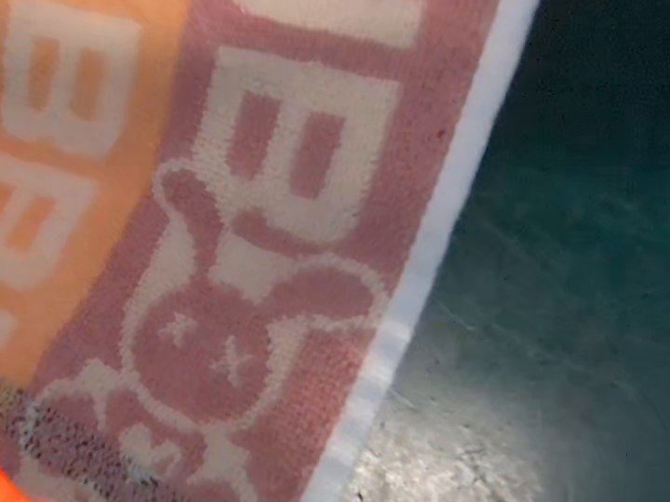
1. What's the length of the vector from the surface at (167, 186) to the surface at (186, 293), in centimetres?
2.5
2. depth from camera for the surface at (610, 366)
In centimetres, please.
16.0
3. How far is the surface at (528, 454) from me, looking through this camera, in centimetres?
16.7
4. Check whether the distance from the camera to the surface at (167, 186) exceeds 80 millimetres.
Yep.
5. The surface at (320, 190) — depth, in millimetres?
153
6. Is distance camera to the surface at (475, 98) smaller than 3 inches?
Nope.
